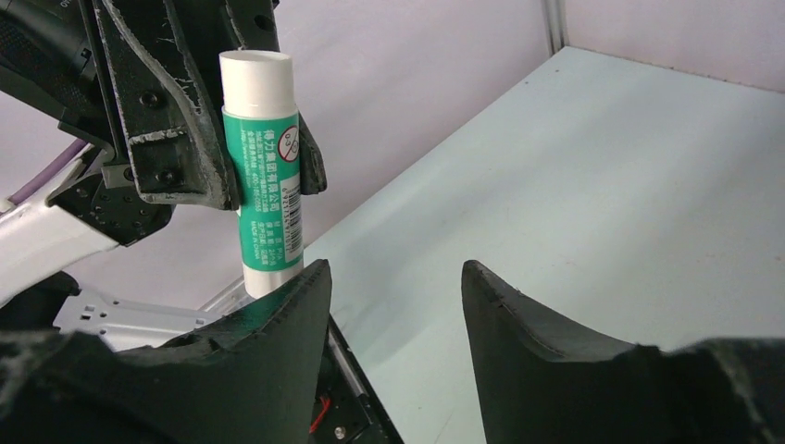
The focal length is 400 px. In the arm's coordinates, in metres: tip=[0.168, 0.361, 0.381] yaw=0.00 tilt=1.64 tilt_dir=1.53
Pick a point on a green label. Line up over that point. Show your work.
Green label: pixel (263, 141)
Spot straight below the gripper: (394, 269)
Error right in the image ~ -0.006 m
Error up in the image ~ -0.002 m
Image right, in the arm's axes = (cos(yaw), sin(yaw)) = (cos(0.00), sin(0.00)) = (1.000, 0.000)
Image up, in the arm's axes = (-sin(yaw), cos(yaw)) = (0.000, 1.000)
Move = error right * image right + error up * image up = -0.006 * (1.000, 0.000) + (-0.002) * (0.000, 1.000) = (-0.006, -0.002) m
New position = tip + move = (0.168, 0.361) + (-0.006, -0.002) = (0.162, 0.359) m
Distance to move = sqrt((-0.006)**2 + (-0.002)**2) = 0.006 m
Already lined up (within 0.02 m)? 0.006 < 0.02, so yes
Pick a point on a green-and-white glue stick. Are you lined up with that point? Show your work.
Green-and-white glue stick: pixel (257, 76)
Spot straight below the gripper: (394, 269)
Error right in the image ~ 0.001 m
Error up in the image ~ 0.006 m
Image right, in the arm's axes = (cos(yaw), sin(yaw)) = (cos(0.00), sin(0.00)) = (1.000, 0.000)
Image up, in the arm's axes = (-sin(yaw), cos(yaw)) = (0.000, 1.000)
Move = error right * image right + error up * image up = 0.001 * (1.000, 0.000) + 0.006 * (0.000, 1.000) = (0.001, 0.006) m
New position = tip + move = (0.168, 0.361) + (0.001, 0.006) = (0.169, 0.367) m
Distance to move = sqrt(0.001**2 + 0.006**2) = 0.006 m
Lined up (within 0.02 m)? 0.006 < 0.02, so yes
